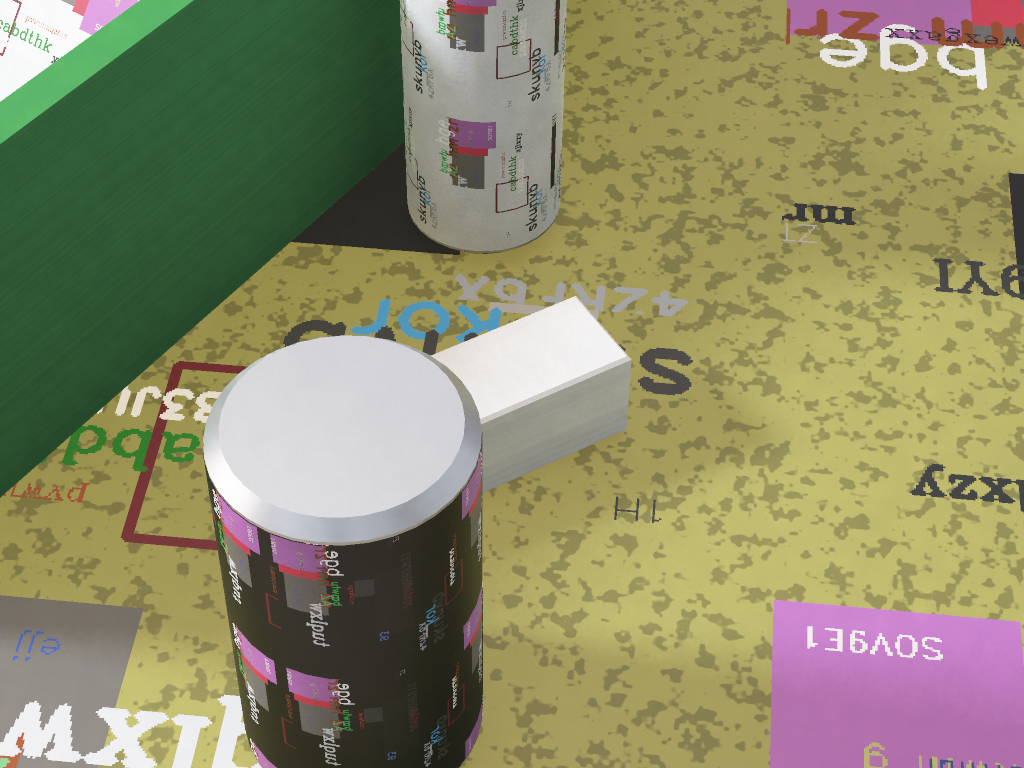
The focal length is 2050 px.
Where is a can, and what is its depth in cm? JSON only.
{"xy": [351, 554], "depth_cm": 46.7}
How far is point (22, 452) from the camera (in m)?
0.626
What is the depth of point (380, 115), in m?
0.720
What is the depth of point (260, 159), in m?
0.668
